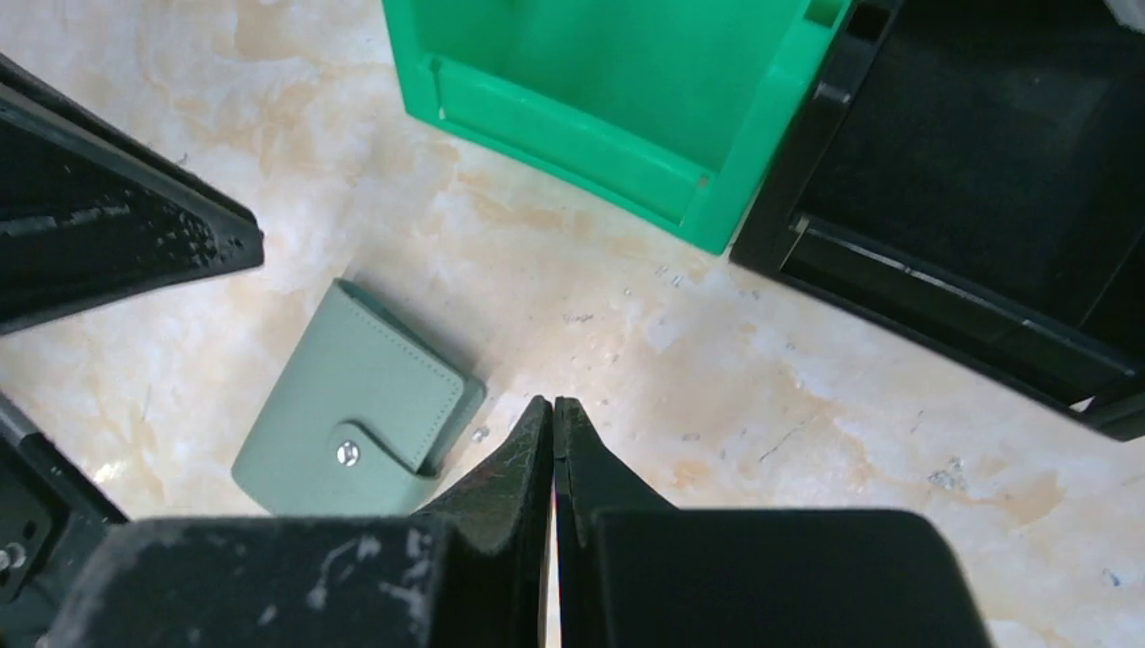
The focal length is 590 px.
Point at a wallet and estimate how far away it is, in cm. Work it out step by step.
Pixel: (367, 412)
Edges: (279, 380), (438, 468)
Size in pixels = sqrt((438 - 279)^2 + (468 - 380)^2) = 182 px
True size ≈ 7.6 cm
Depth = focal length * true size / size in pixels = 590 * 7.6 / 182 = 24.6 cm
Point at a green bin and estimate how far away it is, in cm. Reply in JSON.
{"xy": [633, 93], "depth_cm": 21.1}
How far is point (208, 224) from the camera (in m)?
0.16
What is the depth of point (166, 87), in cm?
26.7
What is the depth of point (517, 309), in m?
0.23
